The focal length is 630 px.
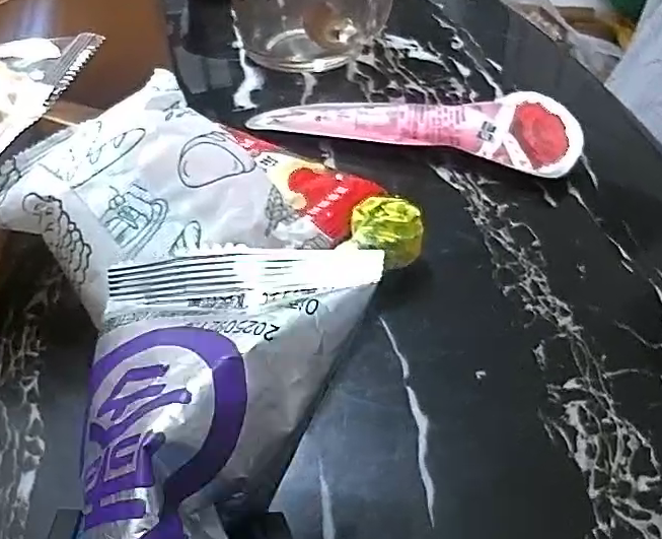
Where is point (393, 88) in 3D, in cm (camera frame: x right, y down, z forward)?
(3.7, -9.7, 33.0)

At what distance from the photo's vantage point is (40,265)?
9.22 inches

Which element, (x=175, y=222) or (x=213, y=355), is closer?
(x=213, y=355)

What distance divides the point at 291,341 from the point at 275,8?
25.5 centimetres

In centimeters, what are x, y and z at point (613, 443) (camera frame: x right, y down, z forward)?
(9.0, 4.8, 17.5)

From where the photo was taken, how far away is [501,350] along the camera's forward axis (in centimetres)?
20.1

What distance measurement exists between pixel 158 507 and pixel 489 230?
7.41 inches

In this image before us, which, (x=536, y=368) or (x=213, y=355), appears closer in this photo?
(x=213, y=355)

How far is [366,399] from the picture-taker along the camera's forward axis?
7.36 inches

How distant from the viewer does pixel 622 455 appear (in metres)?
0.172

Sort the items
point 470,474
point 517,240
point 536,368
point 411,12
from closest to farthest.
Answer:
point 470,474 < point 536,368 < point 517,240 < point 411,12

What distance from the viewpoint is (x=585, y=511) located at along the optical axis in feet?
0.523

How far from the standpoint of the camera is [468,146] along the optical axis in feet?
0.889

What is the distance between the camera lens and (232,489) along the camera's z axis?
99mm

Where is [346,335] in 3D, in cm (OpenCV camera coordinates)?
(0.3, 1.2, 11.7)

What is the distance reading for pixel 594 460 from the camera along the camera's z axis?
17.1 centimetres

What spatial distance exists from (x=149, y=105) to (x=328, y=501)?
0.447 feet

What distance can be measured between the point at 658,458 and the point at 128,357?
0.160 metres

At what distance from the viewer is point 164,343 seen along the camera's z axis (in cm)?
10.8

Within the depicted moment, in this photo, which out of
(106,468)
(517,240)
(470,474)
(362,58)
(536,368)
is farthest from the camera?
(362,58)

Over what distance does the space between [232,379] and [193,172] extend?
0.350ft

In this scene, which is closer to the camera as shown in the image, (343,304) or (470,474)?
(343,304)
